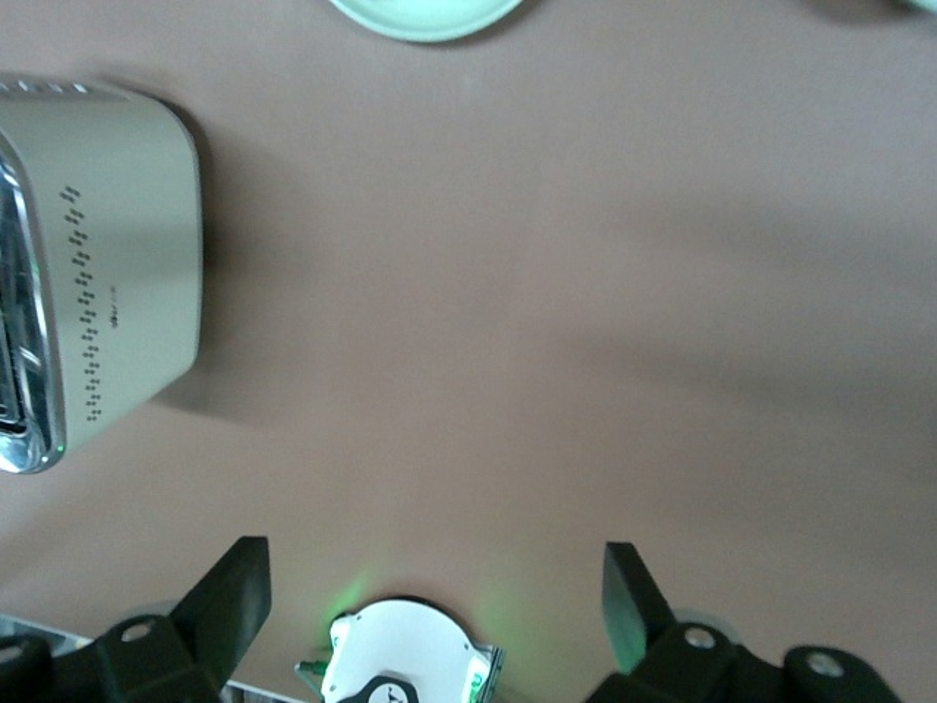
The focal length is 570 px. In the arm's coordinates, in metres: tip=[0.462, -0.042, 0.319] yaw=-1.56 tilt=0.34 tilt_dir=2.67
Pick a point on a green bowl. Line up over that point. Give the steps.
Green bowl: at (441, 25)
Going straight down, the gripper lands at: (524, 283)
Offset right in the picture ≈ -0.058 m
Offset up in the picture ≈ 0.185 m
Picture right, in the arm's axes = (cos(yaw), sin(yaw)) = (cos(-1.56), sin(-1.56)) = (0.011, -1.000)
Picture up, in the arm's axes = (-sin(yaw), cos(yaw)) = (1.000, 0.011)
Move = offset right × picture right + offset up × picture up = -0.058 × (0.011, -1.000) + 0.185 × (1.000, 0.011) = (0.184, 0.060) m
Goal = tip + move = (0.462, -0.042) + (0.184, 0.060) = (0.646, 0.018) m
Length of the move = √(0.184² + 0.060²) = 0.194 m
Lined up to begin with (within 0.02 m)? 0.194 ≥ 0.02, so no
